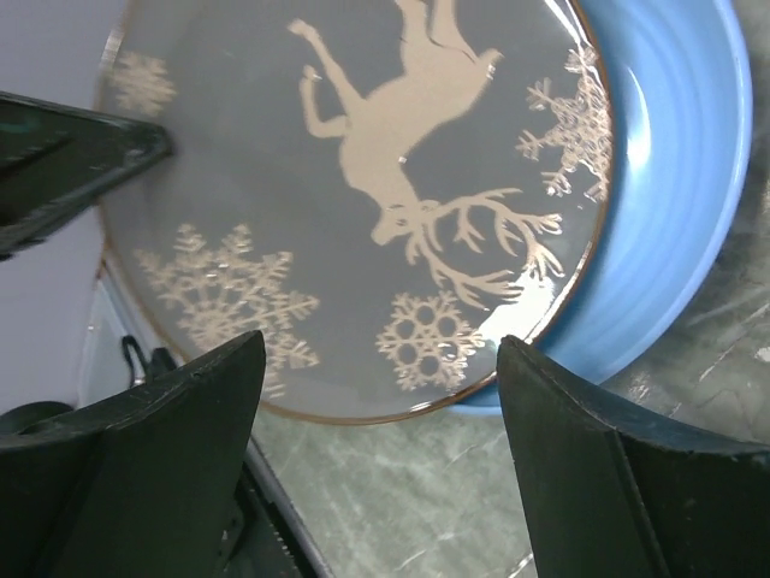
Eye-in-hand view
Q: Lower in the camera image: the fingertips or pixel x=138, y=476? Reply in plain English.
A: In the camera image, pixel x=138, y=476 appears lower than the fingertips.
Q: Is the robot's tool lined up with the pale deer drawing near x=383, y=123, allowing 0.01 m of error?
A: No
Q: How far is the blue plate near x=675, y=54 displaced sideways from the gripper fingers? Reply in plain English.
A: My estimate is 0.098 m to the right.
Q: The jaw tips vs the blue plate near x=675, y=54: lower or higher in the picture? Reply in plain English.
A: The jaw tips are lower in the picture.
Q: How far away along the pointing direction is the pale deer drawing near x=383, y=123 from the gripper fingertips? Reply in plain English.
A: Close to 0.093 m.
